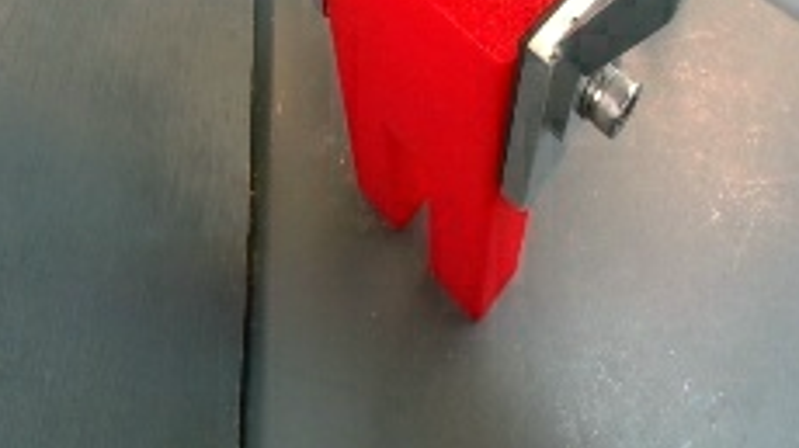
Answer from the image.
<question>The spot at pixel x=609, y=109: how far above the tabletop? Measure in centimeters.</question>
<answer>9 cm</answer>
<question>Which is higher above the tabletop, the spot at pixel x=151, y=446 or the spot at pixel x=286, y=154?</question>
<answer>The spot at pixel x=151, y=446</answer>
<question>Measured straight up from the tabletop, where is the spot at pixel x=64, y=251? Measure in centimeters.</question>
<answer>5 cm</answer>
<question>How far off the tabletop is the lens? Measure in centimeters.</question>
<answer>18 cm</answer>
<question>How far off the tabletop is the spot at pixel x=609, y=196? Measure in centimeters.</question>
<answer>0 cm</answer>
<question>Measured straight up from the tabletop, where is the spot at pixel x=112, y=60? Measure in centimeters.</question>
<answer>5 cm</answer>
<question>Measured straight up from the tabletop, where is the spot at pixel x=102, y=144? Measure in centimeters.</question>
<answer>5 cm</answer>
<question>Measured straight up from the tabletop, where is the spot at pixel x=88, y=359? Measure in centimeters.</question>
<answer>4 cm</answer>
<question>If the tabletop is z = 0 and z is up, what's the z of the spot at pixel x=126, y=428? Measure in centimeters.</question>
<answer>3 cm</answer>
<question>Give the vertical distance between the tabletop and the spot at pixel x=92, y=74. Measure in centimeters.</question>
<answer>5 cm</answer>
